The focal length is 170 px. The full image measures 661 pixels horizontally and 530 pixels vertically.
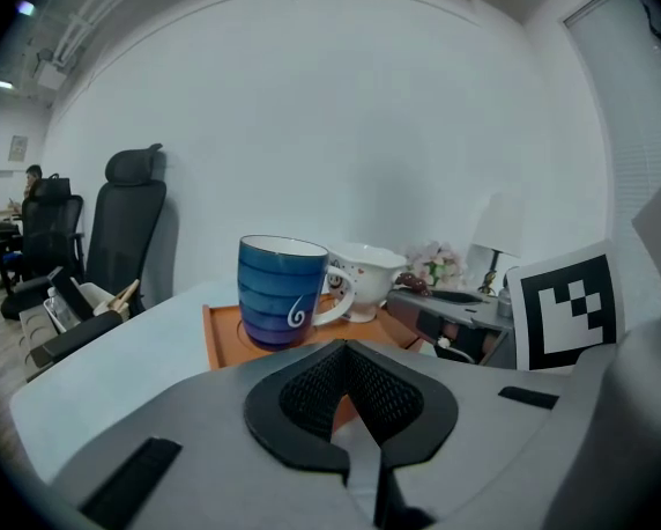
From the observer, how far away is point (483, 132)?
0.38 m

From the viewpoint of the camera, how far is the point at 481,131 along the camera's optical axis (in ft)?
1.25

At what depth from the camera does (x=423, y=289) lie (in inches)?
6.53

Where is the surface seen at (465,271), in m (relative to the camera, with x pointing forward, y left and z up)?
(0.357, -0.324, -0.019)

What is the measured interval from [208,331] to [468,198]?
690mm

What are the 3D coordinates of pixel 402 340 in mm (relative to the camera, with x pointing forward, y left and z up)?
(189, -84, -90)

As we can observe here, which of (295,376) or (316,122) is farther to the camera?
(316,122)

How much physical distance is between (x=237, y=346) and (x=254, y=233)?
1.459 feet

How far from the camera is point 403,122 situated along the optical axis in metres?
0.41

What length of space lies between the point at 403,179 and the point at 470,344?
0.48 m

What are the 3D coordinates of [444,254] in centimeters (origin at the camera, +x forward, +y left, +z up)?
(35.8, -26.3, 2.3)

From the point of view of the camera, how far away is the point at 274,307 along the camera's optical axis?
122 millimetres

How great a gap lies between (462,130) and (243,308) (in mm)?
739

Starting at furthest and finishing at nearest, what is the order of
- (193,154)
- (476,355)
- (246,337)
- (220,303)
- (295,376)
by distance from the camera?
(193,154)
(220,303)
(246,337)
(476,355)
(295,376)

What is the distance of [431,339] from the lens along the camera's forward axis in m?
0.12

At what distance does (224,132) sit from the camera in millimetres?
444

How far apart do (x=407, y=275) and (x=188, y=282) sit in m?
0.75

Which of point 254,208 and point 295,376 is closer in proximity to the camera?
point 295,376

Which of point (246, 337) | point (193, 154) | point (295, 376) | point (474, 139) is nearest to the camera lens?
point (295, 376)

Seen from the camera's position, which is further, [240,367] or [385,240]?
[385,240]

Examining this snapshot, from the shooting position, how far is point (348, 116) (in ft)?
1.36

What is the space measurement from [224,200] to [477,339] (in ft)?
2.15

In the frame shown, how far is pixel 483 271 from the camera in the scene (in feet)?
1.62
